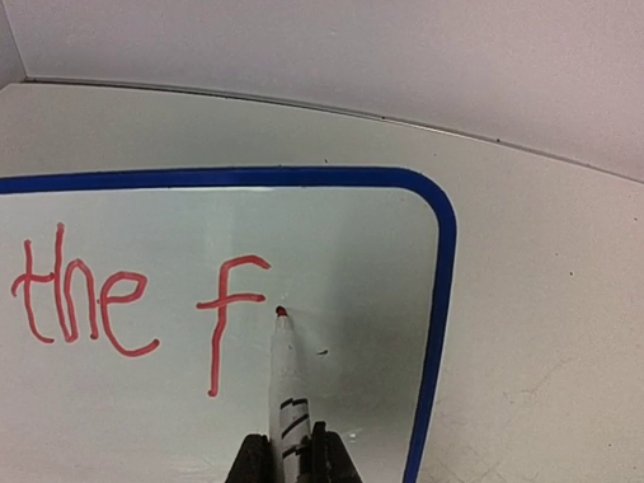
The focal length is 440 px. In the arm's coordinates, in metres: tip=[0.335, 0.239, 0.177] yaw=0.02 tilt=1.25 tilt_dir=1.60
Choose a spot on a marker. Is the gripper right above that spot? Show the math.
Marker: pixel (291, 428)
Where the gripper would land: (298, 453)
Offset right in the image ~ -0.001 m
Offset up in the image ~ 0.003 m
Image right, in the arm's axes = (cos(yaw), sin(yaw)) = (cos(0.02), sin(0.02)) = (1.000, 0.020)
Image up, in the arm's axes = (-sin(yaw), cos(yaw)) = (-0.020, 1.000)
Move = offset right * image right + offset up * image up = -0.001 * (1.000, 0.020) + 0.003 * (-0.020, 1.000) = (-0.001, 0.003) m
Goal = tip + move = (0.335, 0.239) + (-0.001, 0.003) = (0.334, 0.242) m
Distance to move = sqrt((-0.001)**2 + 0.003**2) = 0.003 m
Lined up (within 0.02 m)? 0.003 < 0.02, so yes
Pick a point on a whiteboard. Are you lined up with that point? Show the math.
Whiteboard: pixel (83, 326)
Where the gripper would land: (298, 453)
Offset right in the image ~ -0.080 m
Offset up in the image ~ 0.051 m
Image right, in the arm's axes = (cos(yaw), sin(yaw)) = (cos(0.02), sin(0.02)) = (1.000, 0.020)
Image up, in the arm's axes = (-sin(yaw), cos(yaw)) = (-0.020, 1.000)
Move = offset right * image right + offset up * image up = -0.080 * (1.000, 0.020) + 0.051 * (-0.020, 1.000) = (-0.081, 0.049) m
Goal = tip + move = (0.335, 0.239) + (-0.081, 0.049) = (0.254, 0.288) m
Distance to move = sqrt((-0.081)**2 + 0.049**2) = 0.095 m
Lined up (within 0.02 m)? 0.095 >= 0.02, so no
